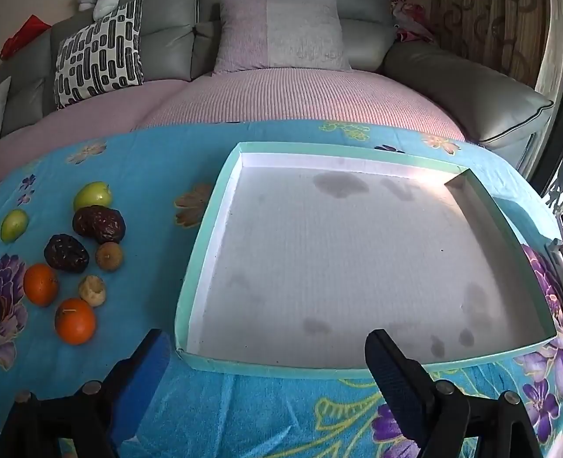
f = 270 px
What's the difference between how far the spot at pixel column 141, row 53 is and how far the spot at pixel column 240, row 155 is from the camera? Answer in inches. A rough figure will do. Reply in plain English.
Relative to the spot at pixel column 240, row 155, the spot at pixel column 141, row 53 is further back by 18 in.
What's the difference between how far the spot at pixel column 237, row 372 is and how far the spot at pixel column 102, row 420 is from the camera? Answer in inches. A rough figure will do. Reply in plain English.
Relative to the spot at pixel column 102, row 420, the spot at pixel column 237, row 372 is further back by 3 in.
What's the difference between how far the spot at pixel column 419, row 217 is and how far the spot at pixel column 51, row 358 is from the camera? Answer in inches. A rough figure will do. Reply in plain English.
Relative to the spot at pixel column 51, row 358, the spot at pixel column 419, row 217 is further back by 4 in.
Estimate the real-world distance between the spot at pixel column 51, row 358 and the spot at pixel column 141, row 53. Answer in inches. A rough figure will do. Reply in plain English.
Going straight from the spot at pixel column 51, row 358 to the spot at pixel column 141, row 53 covers 41 in.
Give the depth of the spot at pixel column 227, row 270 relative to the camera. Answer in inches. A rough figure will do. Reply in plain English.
Along the camera's viewing axis, the spot at pixel column 227, row 270 is 8 in out.
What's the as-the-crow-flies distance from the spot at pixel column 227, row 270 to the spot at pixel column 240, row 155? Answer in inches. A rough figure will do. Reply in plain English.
A straight line from the spot at pixel column 227, row 270 to the spot at pixel column 240, row 155 would be 6 in long.
